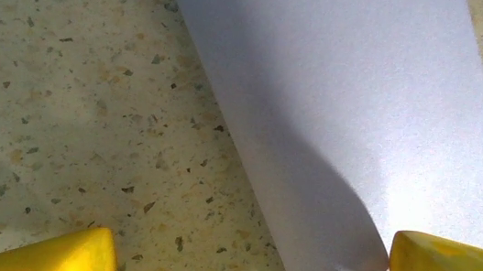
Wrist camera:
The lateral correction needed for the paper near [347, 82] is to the right.
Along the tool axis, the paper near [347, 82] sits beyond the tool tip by 1.9 centimetres.
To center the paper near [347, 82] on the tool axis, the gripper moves 2.4 centimetres to the right and 3.9 centimetres up.
